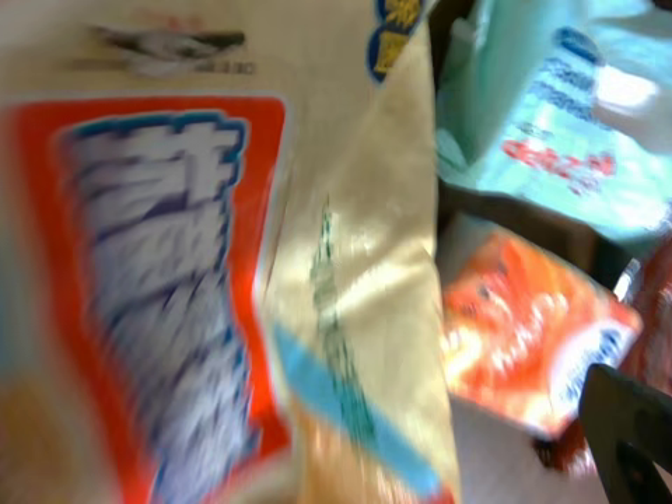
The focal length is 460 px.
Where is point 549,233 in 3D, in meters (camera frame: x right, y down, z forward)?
(0.076, -0.007, 0.161)

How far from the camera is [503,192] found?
0.13m

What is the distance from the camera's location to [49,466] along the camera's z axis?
0.07m

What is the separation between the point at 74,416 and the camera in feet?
0.23

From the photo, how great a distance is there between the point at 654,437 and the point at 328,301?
0.226ft

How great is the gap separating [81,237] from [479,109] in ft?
0.32

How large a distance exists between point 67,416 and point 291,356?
51mm

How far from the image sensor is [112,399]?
7.3cm

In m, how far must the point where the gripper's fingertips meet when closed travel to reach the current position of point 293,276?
0.03

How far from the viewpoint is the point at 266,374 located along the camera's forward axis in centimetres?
10.4

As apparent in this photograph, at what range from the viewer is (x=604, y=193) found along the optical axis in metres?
0.14

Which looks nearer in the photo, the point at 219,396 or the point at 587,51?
the point at 219,396

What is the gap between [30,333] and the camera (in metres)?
0.06

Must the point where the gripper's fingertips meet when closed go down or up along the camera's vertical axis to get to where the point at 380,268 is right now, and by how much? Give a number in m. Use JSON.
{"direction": "up", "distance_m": 0.030}

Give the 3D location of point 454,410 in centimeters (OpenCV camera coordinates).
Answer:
(4.6, 6.1, 17.5)

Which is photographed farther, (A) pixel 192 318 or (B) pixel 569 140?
(B) pixel 569 140

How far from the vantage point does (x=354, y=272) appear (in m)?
0.11

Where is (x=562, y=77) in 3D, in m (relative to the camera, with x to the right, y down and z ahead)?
(0.060, -0.046, 0.118)

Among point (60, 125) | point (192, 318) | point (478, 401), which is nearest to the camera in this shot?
point (60, 125)

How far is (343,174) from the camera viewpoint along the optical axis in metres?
0.10

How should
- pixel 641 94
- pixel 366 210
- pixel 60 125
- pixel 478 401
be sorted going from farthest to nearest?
1. pixel 478 401
2. pixel 641 94
3. pixel 366 210
4. pixel 60 125

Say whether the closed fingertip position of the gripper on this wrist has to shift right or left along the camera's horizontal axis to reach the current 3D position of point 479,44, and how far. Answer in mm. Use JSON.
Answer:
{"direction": "right", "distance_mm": 36}

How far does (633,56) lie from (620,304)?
0.257 ft

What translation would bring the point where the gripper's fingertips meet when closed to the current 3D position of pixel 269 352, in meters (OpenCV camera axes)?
(-0.015, -0.011, 0.009)

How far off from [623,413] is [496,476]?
0.442 feet

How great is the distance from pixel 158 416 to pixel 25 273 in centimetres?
3.5

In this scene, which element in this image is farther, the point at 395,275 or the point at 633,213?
the point at 633,213
